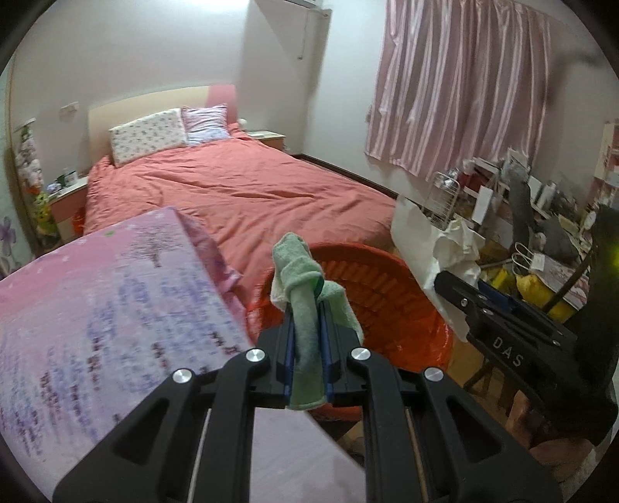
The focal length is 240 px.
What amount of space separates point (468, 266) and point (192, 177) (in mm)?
1365

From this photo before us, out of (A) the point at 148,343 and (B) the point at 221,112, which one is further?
(B) the point at 221,112

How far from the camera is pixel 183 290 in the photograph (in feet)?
0.849

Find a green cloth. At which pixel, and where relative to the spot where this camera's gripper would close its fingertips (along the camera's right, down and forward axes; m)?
(306, 286), offset (-0.001, -0.018, -0.017)

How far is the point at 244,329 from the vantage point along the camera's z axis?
24.0cm

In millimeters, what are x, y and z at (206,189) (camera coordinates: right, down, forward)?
(-513, -316, 1078)

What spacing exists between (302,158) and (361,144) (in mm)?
935

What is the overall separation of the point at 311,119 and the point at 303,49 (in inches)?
38.78

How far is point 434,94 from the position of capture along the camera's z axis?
158.1 cm

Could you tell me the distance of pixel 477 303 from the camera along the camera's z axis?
0.399ft

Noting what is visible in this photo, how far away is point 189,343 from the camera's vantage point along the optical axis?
20.7 cm

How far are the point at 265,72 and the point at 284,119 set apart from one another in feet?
2.199

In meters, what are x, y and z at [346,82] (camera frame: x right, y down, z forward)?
(0.425, -1.959, 2.204)

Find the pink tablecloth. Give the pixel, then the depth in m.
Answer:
[116, 310], 0.213 m

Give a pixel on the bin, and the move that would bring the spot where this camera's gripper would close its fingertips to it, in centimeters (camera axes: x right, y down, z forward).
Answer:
(387, 286), offset (13.5, 2.4, 26.1)

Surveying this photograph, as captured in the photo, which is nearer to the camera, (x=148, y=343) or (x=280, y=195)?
(x=148, y=343)

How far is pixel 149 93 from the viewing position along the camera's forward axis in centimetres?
133.2

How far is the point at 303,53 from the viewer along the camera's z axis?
214.0 cm

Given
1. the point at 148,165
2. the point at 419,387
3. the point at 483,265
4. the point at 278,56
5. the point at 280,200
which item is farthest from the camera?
the point at 278,56

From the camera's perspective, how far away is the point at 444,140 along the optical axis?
5.583 feet
